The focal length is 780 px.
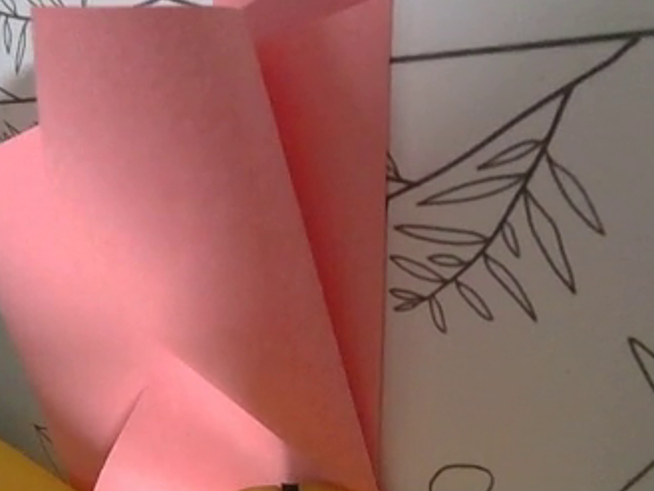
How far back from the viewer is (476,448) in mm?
78

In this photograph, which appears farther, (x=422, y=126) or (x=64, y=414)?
(x=64, y=414)

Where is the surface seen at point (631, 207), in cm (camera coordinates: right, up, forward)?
(2.4, 0.3, 6.2)

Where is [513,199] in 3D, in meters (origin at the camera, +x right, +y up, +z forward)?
(0.016, 0.004, 0.068)

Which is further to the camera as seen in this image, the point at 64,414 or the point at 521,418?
the point at 64,414

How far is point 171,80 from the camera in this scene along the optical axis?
0.243ft

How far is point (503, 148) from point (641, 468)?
30 millimetres

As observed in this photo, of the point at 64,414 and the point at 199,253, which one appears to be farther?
the point at 64,414

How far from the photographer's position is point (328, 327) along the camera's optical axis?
0.08 m

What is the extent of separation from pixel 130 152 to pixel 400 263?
30 millimetres

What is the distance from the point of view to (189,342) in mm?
88

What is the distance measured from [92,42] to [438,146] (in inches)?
1.37

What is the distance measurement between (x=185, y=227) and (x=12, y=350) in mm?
62

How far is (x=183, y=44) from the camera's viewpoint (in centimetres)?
7.3

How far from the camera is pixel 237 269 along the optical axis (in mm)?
81

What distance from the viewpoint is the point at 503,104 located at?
0.217 feet

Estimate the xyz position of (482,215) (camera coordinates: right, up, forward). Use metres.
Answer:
(0.014, 0.003, 0.070)

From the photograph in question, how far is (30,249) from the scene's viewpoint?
0.359 ft

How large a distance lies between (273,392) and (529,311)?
0.099 feet

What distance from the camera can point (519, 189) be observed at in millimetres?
67

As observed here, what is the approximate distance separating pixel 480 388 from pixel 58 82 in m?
0.05
